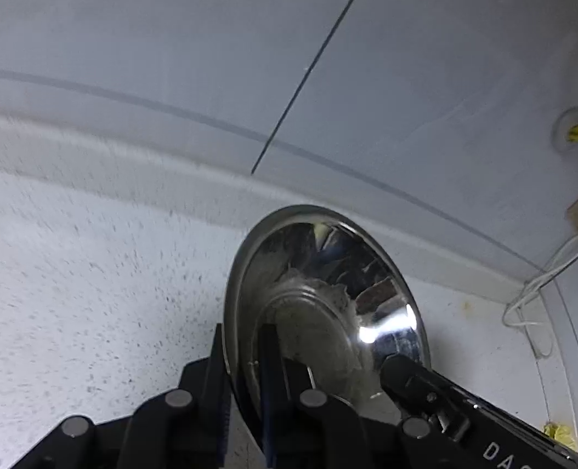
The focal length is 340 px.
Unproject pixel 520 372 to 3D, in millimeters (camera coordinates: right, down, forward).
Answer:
(351, 196, 383)

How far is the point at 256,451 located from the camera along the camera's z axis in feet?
0.574

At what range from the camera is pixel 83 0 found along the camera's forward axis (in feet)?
0.414

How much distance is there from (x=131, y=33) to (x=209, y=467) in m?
0.202

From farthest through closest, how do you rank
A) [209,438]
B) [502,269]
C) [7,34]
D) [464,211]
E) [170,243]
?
[502,269] > [464,211] > [170,243] > [7,34] > [209,438]

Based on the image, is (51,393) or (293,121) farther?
(293,121)

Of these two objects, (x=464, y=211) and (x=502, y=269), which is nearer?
(x=464, y=211)

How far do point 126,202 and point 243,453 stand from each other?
195mm

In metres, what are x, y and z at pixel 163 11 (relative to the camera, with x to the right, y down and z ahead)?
(-0.063, -0.122, 0.144)

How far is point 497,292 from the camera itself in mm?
398

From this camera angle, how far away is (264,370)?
0.093 meters

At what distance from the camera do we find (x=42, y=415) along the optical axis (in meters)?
0.125

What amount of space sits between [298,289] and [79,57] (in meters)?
0.185

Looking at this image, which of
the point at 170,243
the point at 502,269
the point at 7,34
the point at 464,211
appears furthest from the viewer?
the point at 502,269

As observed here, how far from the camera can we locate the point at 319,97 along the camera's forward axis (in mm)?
199

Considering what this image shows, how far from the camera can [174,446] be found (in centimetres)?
6.3

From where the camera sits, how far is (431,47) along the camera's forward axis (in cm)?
17.2

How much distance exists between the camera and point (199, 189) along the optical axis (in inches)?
9.19

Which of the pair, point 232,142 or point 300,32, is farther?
point 232,142

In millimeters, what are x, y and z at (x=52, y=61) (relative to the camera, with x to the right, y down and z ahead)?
(-140, -110, 149)

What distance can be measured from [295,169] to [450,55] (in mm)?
138

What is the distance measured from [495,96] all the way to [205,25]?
0.655 ft

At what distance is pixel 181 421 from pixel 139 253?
0.567ft
